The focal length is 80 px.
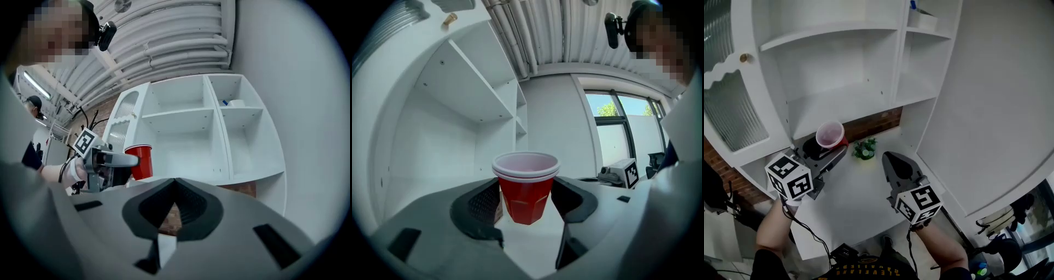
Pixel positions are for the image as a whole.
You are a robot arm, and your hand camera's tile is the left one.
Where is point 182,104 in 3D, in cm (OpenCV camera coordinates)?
(6.3, -30.4, 71.4)

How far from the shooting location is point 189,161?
0.525 metres

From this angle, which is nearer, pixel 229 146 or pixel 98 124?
pixel 229 146

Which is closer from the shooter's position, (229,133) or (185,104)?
(229,133)

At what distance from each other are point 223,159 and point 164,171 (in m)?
0.392

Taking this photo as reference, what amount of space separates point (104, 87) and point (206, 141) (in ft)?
6.006

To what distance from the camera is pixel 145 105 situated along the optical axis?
19.76 inches

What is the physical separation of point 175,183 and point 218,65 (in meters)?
1.589

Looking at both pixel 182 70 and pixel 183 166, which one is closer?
pixel 183 166

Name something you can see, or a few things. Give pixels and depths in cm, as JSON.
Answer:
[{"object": "cup", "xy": [140, 161], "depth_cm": 19.1}]

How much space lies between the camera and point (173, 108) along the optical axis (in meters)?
0.718

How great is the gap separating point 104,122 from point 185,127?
4.289 ft

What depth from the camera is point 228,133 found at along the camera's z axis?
52.8cm

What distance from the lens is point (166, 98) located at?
68.1 cm

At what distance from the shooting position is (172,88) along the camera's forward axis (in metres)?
0.589

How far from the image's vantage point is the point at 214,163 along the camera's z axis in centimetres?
40.5

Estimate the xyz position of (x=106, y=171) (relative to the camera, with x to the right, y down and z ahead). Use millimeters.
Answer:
(-187, 92, 179)

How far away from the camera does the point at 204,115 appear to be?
0.407 meters
